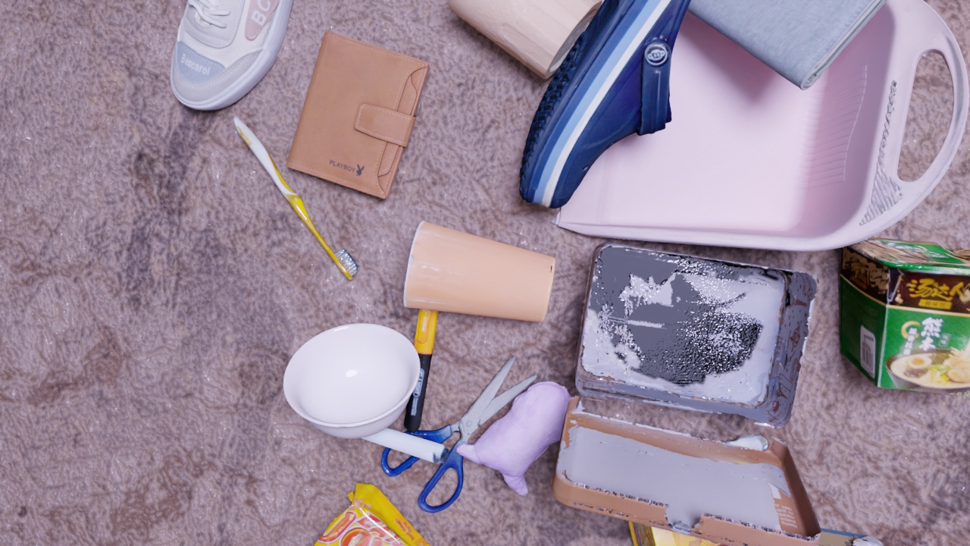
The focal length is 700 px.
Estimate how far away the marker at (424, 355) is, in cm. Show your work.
Edge pixels: (428, 310), (411, 432)
Actual size parallel to the image plane ≈ 11.4 cm
Size in pixels = √((428 − 411)² + (432 − 310)²) = 123 px
Distance = focal length × actual size ÷ size in pixels = 700 × 11.4 ÷ 123 = 64.9 cm
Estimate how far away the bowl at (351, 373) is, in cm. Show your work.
Edge pixels: (283, 379), (417, 379)
Actual size parallel to the image plane ≈ 12.1 cm
Size in pixels = 417 − 283 = 134 px
Distance = focal length × actual size ÷ size in pixels = 700 × 12.1 ÷ 134 = 63.2 cm
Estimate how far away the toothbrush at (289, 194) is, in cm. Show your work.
Edge pixels: (233, 120), (355, 275)
Actual size parallel to the image plane ≈ 18.6 cm
Size in pixels = √((355 − 233)² + (275 − 120)²) = 197 px
Distance = focal length × actual size ÷ size in pixels = 700 × 18.6 ÷ 197 = 66.1 cm
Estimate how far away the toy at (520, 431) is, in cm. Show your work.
Edge pixels: (553, 382), (493, 469)
Actual size parallel to the image plane ≈ 9.5 cm
Size in pixels = √((553 − 493)² + (469 − 382)²) = 106 px
Distance = focal length × actual size ÷ size in pixels = 700 × 9.5 ÷ 106 = 62.7 cm
